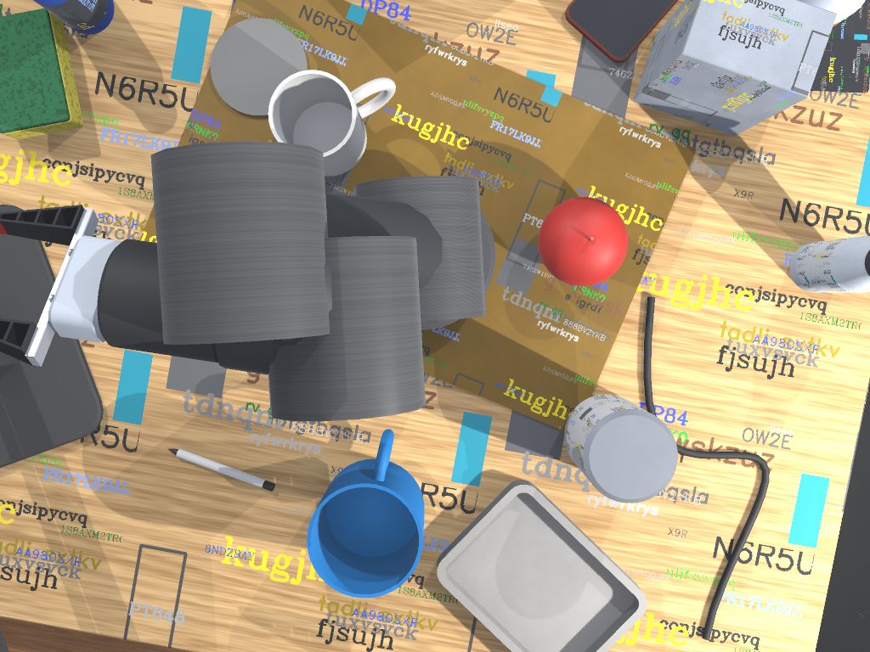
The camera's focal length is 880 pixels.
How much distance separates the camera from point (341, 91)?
70.7 cm, roughly.

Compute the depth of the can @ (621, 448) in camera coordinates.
It's about 68.6 cm away.

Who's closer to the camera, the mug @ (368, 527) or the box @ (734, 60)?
The box is nearer.

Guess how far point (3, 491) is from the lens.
Roughly 80.1 cm.

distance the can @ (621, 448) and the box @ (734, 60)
About 29.8 cm apart.

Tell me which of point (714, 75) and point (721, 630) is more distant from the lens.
Point (721, 630) is further away.

